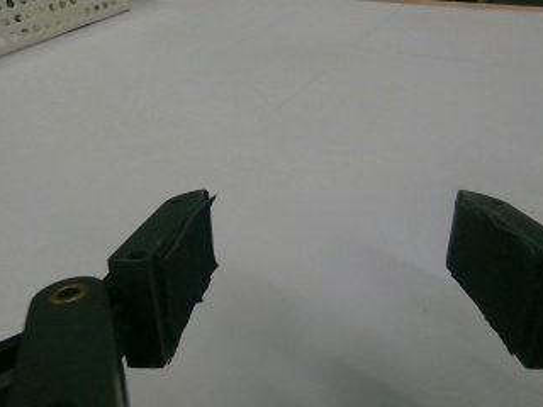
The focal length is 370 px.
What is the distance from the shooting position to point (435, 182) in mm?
188

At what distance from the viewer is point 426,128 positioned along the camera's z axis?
226 mm

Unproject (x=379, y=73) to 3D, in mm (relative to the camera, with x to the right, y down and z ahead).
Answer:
(88, -106, 294)

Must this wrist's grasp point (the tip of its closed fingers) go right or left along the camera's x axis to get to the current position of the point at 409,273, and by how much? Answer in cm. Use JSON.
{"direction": "right", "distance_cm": 3.9}

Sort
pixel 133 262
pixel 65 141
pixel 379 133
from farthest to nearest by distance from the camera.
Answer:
pixel 65 141
pixel 379 133
pixel 133 262

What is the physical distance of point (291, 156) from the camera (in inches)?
8.73

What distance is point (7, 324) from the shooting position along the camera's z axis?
0.160 meters

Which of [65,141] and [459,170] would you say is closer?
[459,170]

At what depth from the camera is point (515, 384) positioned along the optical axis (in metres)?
0.111

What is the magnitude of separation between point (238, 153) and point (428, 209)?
0.386 ft

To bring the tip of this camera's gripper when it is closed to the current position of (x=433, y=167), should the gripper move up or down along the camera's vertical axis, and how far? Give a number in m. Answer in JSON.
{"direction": "up", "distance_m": 0.027}

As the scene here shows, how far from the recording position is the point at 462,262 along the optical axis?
0.092m

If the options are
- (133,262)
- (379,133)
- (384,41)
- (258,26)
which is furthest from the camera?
(258,26)

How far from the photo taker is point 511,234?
0.240 feet

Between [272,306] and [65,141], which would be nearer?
[272,306]

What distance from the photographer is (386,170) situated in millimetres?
200

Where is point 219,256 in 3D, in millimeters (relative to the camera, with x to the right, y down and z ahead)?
(-23, 24, 170)

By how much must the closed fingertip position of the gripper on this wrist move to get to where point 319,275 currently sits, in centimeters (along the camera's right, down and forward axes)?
(0.2, 2.4, 4.3)

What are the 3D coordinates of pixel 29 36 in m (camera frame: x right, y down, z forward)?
(-0.277, -0.192, 0.445)

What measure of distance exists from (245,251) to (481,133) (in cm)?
16.1

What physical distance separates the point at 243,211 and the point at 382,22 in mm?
311

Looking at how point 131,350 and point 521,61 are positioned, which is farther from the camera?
point 521,61

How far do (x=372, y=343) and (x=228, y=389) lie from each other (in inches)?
2.06

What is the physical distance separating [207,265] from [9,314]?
4.82 inches

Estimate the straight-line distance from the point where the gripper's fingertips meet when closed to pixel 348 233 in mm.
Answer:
61

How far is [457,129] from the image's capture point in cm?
22.1
